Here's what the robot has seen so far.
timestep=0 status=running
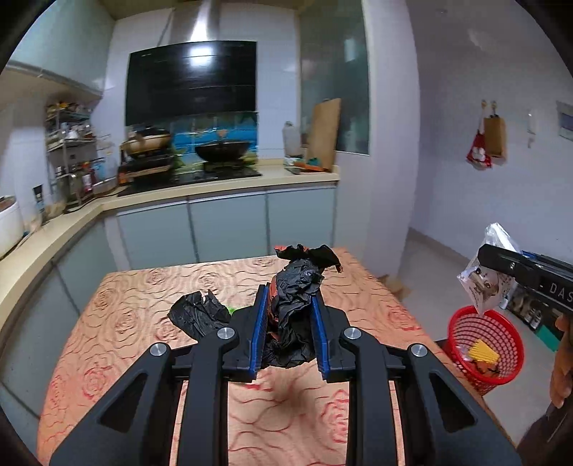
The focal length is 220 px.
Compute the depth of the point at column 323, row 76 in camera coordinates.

103 centimeters

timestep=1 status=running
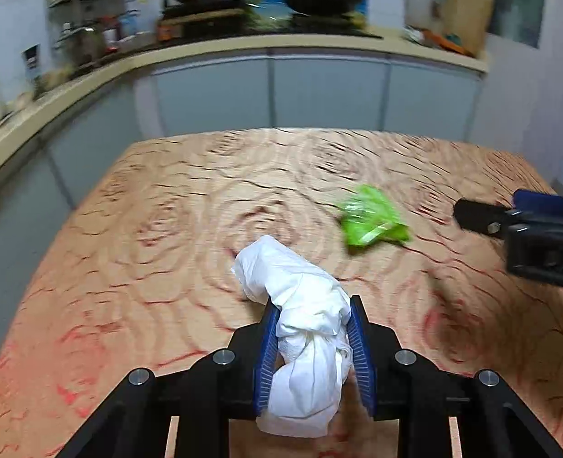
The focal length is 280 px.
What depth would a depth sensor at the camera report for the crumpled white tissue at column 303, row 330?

10 centimeters

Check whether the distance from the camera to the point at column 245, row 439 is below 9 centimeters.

No

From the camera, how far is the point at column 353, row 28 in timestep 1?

88 centimeters

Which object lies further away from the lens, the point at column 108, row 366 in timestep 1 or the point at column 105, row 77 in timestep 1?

The point at column 105, row 77 in timestep 1

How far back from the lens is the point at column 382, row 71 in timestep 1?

73 centimeters

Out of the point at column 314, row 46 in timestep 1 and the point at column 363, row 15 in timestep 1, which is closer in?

The point at column 314, row 46 in timestep 1

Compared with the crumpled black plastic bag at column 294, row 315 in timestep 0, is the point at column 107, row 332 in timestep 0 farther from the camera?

Yes

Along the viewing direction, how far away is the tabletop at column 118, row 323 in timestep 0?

30 centimeters

